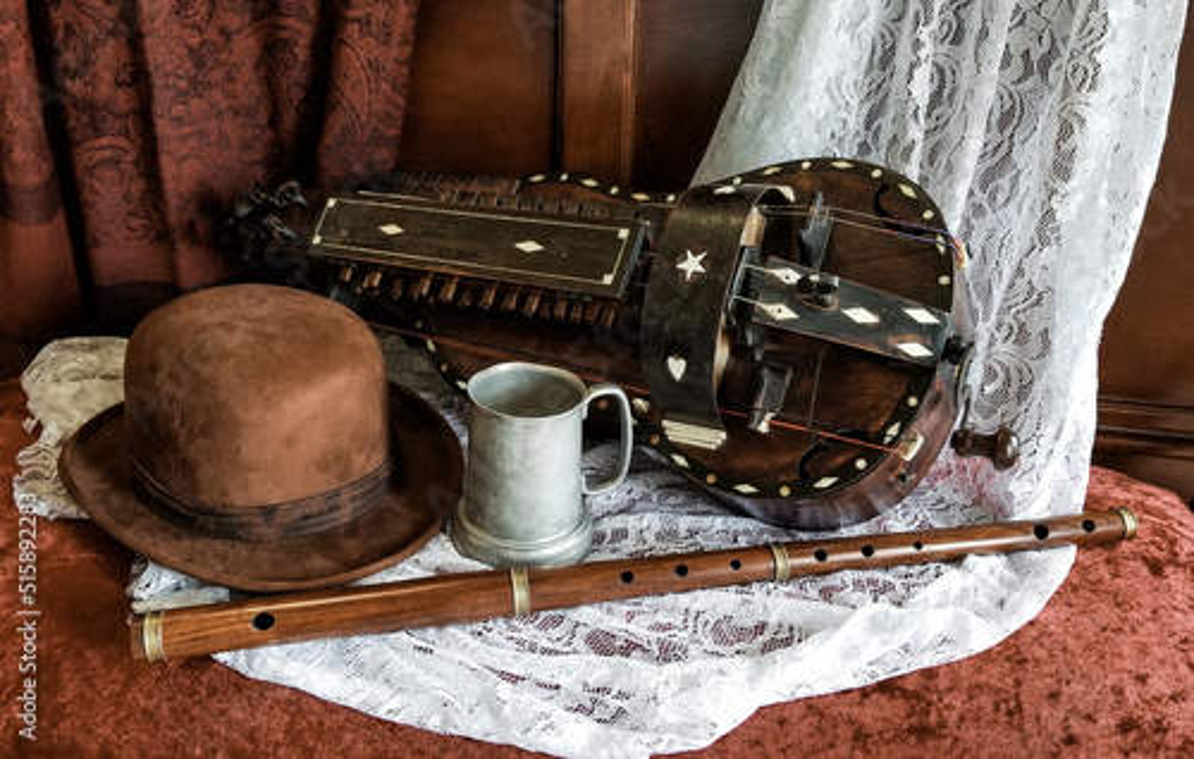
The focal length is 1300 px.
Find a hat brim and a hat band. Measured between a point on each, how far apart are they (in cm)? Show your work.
Hat brim: pixel (280, 557), depth ≈ 82.3 cm
Hat band: pixel (268, 514), depth ≈ 82.4 cm
Offset in the image plane ≈ 2.8 cm
Depth offset = 82.4 - 82.3 = 0.1 cm
Total distance = sqrt(offset in the image plane^2 + depth offset^2) = sqrt(2.8^2 + 0.1^2) = 2.8 cm
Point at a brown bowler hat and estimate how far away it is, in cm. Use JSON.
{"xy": [266, 447], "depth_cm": 80.1}
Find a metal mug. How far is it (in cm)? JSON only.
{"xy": [531, 466], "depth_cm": 82.0}
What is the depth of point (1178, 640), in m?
0.840
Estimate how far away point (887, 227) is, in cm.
87.5
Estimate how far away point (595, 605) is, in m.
0.836
